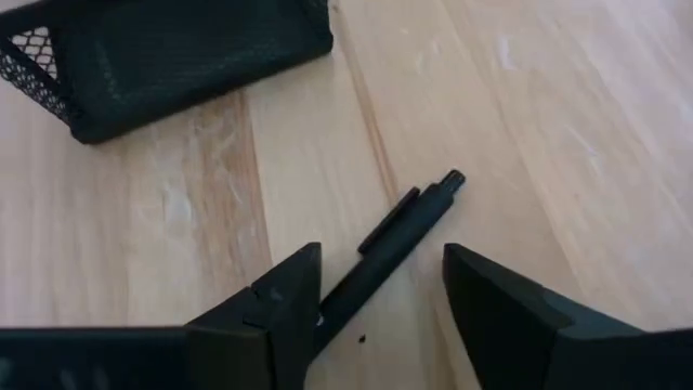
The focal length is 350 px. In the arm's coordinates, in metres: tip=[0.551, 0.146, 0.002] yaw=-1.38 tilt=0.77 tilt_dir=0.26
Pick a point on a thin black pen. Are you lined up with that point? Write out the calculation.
Thin black pen: at (417, 211)
Where the gripper would land, going straight down: (382, 258)
Error right in the picture ≈ 0.012 m
Error up in the picture ≈ 0.015 m
Picture right, in the arm's axes = (cos(yaw), sin(yaw)) = (cos(-1.38), sin(-1.38)) = (0.190, -0.982)
Picture up, in the arm's axes = (-sin(yaw), cos(yaw)) = (0.982, 0.190)
Move = error right × picture right + error up × picture up = 0.012 × (0.190, -0.982) + 0.015 × (0.982, 0.190) = (0.017, -0.009) m
Target = tip + move = (0.551, 0.146) + (0.017, -0.009) = (0.568, 0.137) m
Distance to move = √(0.017² + (-0.009)²) = 0.019 m
Lined up (within 0.02 m)? 0.019 < 0.02, so yes
